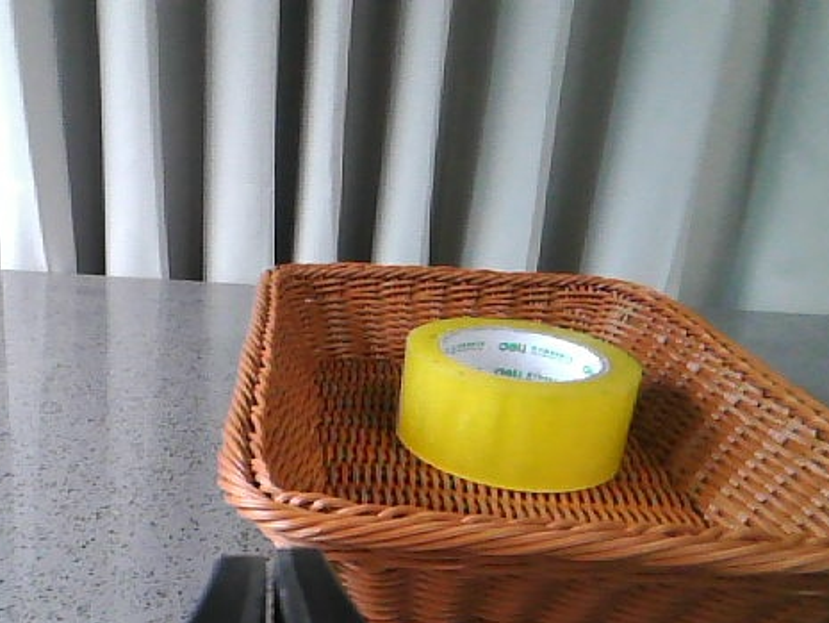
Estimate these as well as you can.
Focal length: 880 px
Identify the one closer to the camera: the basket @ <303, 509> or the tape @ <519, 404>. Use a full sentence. Between the basket @ <303, 509> and the tape @ <519, 404>, the one that comes first in depth is the basket.
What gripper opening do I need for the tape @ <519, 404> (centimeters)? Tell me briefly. The real width of the tape @ <519, 404> is roughly 11.0 centimeters.
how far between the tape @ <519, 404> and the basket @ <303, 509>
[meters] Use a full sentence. A string stretched from the tape @ <519, 404> to the basket @ <303, 509> would measure 0.165 meters.
